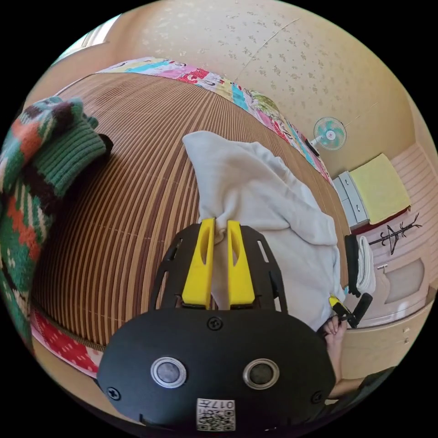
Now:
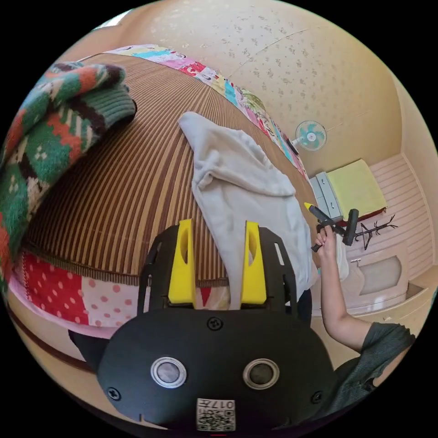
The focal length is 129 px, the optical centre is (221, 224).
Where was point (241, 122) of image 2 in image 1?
[253, 128]
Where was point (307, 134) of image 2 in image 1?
[326, 133]
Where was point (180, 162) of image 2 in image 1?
[171, 206]
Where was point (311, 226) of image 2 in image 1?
[338, 238]
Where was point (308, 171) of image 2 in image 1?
[331, 172]
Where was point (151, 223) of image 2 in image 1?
[138, 297]
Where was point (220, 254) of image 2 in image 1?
hidden
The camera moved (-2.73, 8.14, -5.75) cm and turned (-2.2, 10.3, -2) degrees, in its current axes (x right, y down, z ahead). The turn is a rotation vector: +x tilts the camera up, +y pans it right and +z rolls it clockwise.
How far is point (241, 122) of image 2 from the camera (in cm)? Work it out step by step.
Same point in image 1: (253, 128)
Lens distortion: too large to triangulate
Depth by eye ≈ 55.9 cm
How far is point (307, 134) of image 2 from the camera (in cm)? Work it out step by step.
Same point in image 1: (326, 133)
Lens distortion: too large to triangulate
Depth by eye ≈ 113.8 cm
